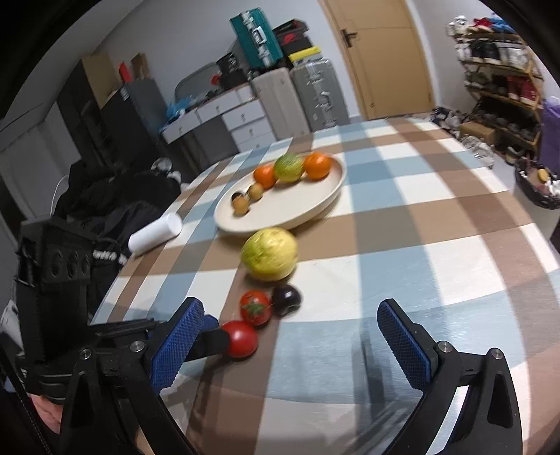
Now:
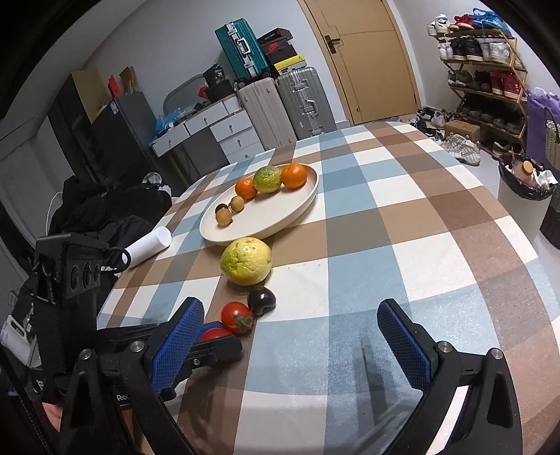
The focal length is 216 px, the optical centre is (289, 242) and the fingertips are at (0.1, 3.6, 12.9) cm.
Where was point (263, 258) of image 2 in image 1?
[291, 252]
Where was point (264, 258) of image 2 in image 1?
[292, 252]
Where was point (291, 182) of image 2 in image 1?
[313, 172]
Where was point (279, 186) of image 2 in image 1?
[300, 176]
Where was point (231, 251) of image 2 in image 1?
[254, 243]
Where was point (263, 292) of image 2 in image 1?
[289, 290]
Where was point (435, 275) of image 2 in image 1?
[467, 279]
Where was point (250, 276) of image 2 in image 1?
[275, 271]
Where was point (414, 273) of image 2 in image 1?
[447, 276]
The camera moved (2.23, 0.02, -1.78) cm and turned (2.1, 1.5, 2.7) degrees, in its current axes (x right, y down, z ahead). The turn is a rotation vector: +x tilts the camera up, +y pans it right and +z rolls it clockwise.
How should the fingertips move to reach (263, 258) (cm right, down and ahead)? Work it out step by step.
Same point in image 1: (291, 252)
Lens distortion: small
Without the rotation = (291, 252) rotated by (-2.1, -1.5, -2.7) degrees = (286, 260)
Disparity in x = 286 - 263 = 23 px
Pixels from centre = 286 - 289 = -3 px
Depth = (focal length · move right - pixels from centre · move ahead) / disparity = (216 · 2.23 - (-3) · (-1.78)) / 23 = (481.68 - 5.34) / 23 = 476.34 / 23 = 20.7 cm
Right of the camera = (x - centre x) · depth / focal length = (263 - 289) · 20.7 / 216 = -2.5 cm
Down from the camera = (y - centre y) · depth / focal length = (258 - 242) · 20.7 / 216 = 1.5 cm
Offset = (right, down, depth) - fingertips = (-2.5, 1.5, 20.7) - (0.1, 3.6, 12.9) = (-2.6, -2.1, 7.8) cm
Is that point where the fingertips would close? no
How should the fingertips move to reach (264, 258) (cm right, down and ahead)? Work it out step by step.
Same point in image 1: (292, 252)
Lens distortion: small
Without the rotation = (292, 252) rotated by (-2.1, -1.5, -2.7) degrees = (287, 260)
Disparity in x = 287 - 264 = 23 px
Pixels from centre = 287 - 289 = -2 px
Depth = (focal length · move right - pixels from centre · move ahead) / disparity = (216 · 2.23 - (-2) · (-1.78)) / 23 = (481.68 - 3.56) / 23 = 478.12 / 23 = 20.8 cm
Right of the camera = (x - centre x) · depth / focal length = (264 - 289) · 20.8 / 216 = -2.4 cm
Down from the camera = (y - centre y) · depth / focal length = (258 - 242) · 20.8 / 216 = 1.5 cm
Offset = (right, down, depth) - fingertips = (-2.4, 1.5, 20.8) - (0.1, 3.6, 12.9) = (-2.5, -2.1, 7.9) cm
Is that point where the fingertips would close? no
